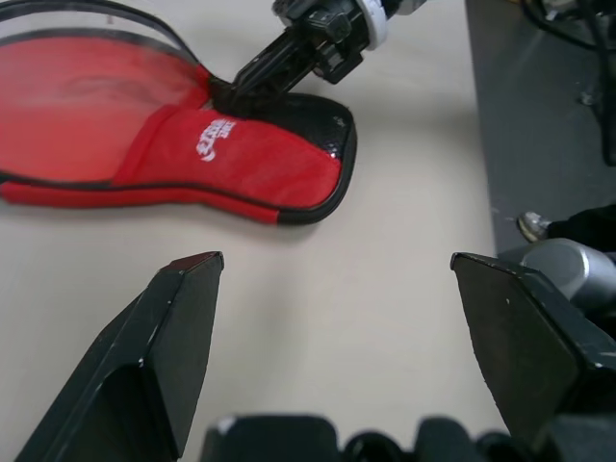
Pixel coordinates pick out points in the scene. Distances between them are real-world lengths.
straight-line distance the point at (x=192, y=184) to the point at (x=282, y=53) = 10.1 cm
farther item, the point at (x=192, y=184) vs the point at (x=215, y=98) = the point at (x=215, y=98)
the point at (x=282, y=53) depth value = 23.6 cm
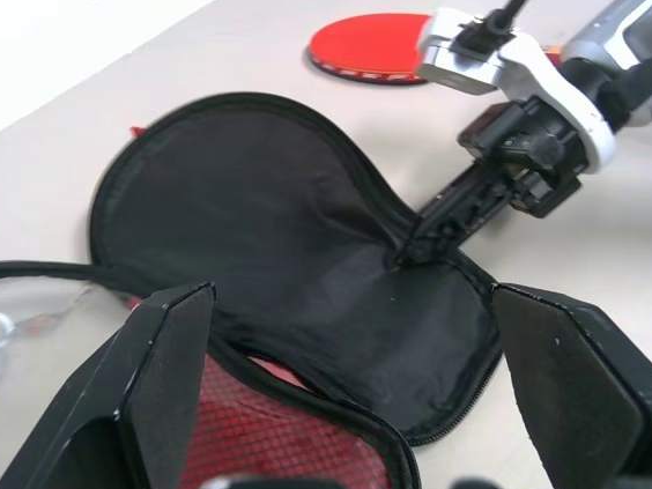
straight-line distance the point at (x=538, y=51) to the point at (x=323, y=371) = 18.3 cm
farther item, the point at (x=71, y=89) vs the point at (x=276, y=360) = the point at (x=71, y=89)
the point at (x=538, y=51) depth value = 21.5 cm
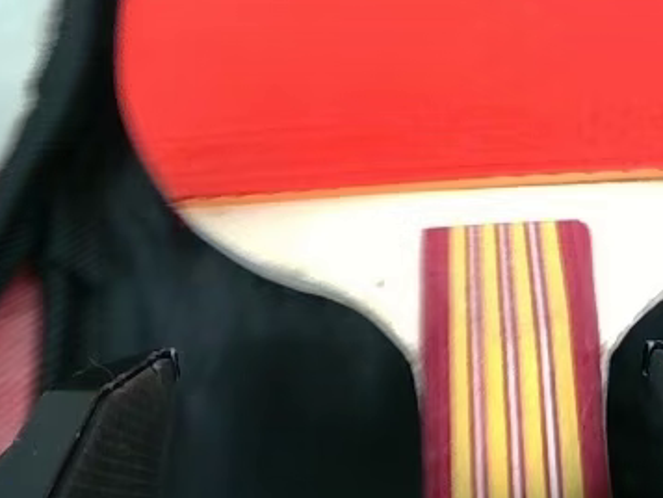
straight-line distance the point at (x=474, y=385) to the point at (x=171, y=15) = 9.7 cm
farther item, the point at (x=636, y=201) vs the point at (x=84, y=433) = the point at (x=636, y=201)
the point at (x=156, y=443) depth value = 9.3 cm
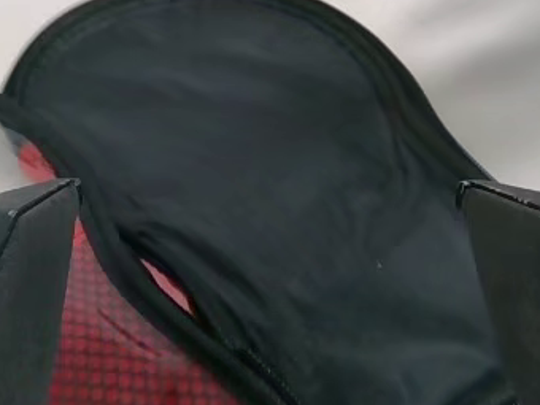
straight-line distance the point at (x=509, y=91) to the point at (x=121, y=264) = 18.8 cm
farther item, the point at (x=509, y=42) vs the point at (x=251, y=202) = the point at (x=509, y=42)
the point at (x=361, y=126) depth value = 26.5 cm
